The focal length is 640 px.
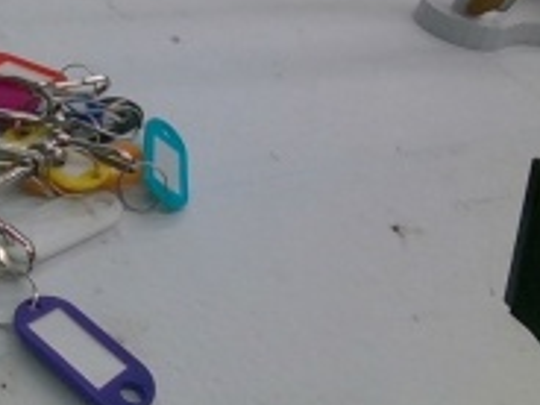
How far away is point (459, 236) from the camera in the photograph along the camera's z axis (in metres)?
0.28

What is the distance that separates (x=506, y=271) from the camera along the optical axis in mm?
269

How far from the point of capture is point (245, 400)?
19.1 cm

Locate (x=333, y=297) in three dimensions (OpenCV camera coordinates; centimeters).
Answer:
(2.0, 3.2, 23.1)

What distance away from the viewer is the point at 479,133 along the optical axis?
1.140ft

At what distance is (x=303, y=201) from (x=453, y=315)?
0.07 m

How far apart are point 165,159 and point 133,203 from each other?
27 mm

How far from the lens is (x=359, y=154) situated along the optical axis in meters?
0.30

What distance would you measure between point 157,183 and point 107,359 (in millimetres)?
73

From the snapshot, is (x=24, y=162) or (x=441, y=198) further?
(x=441, y=198)

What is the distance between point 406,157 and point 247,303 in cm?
12.9

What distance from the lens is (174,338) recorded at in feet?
0.65

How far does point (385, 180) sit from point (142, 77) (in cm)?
12.2

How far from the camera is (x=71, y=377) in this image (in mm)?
171

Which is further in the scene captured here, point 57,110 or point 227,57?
point 227,57

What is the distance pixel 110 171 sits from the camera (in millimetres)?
230

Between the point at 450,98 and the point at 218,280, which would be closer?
the point at 218,280

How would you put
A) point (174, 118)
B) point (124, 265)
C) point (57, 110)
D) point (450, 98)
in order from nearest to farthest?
point (124, 265), point (57, 110), point (174, 118), point (450, 98)

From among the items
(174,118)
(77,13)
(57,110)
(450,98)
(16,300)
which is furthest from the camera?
(450,98)

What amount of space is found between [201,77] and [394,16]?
18.0 centimetres

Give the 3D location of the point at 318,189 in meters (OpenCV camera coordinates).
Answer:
(0.019, -0.006, 0.275)

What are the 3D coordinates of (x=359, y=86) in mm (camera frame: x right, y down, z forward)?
(46, -62, 353)

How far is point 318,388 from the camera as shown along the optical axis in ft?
0.66
